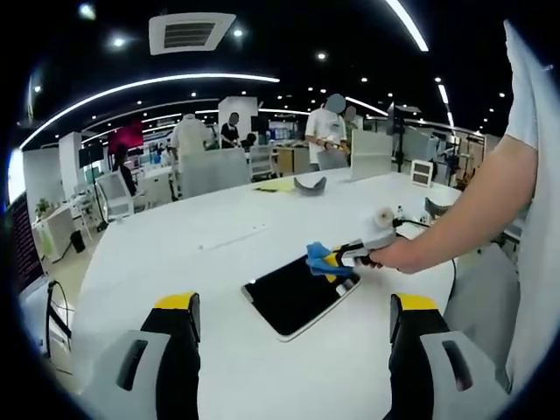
Need to know the nearer one: the spot at <145, 148> or the white counter at <218, 236>.
white counter at <218, 236>
Between the spot at <283, 129> and the spot at <157, 171>, which is further from where the shot was taken?
spot at <283, 129>
Which is closer: the spot at <247, 172>, the spot at <390, 215>?
spot at <390, 215>
Determine whether the spot at <164, 259> or the spot at <279, 193> is closer to the camera.
spot at <164, 259>
Let me check the distance from the spot at <164, 259> to the white counter at <218, 236>. Answer in centimetres. Digits only.
20.3
